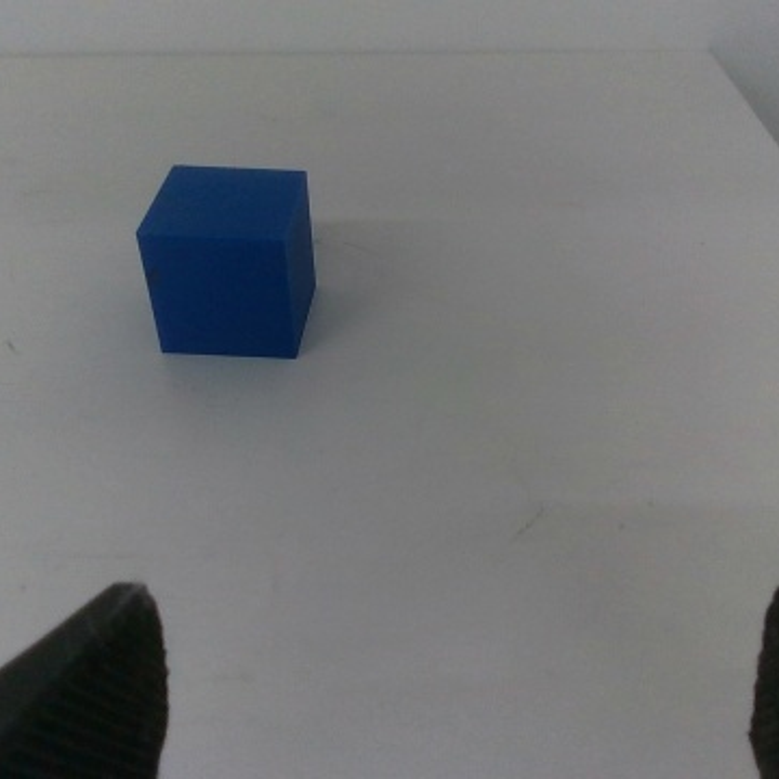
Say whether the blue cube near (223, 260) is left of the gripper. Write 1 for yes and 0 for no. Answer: 1
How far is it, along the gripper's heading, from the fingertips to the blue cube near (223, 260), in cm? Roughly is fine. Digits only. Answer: 23
